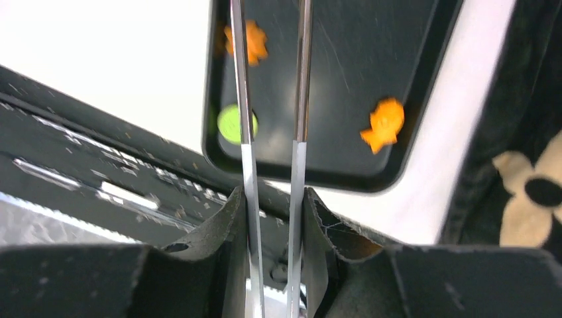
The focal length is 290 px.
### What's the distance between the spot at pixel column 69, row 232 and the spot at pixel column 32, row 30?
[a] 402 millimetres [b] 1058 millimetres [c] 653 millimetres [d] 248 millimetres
d

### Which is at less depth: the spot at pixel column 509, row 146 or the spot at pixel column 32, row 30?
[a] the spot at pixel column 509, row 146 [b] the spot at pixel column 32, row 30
b

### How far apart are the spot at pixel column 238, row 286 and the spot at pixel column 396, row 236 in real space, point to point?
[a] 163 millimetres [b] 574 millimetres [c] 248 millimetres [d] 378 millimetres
d

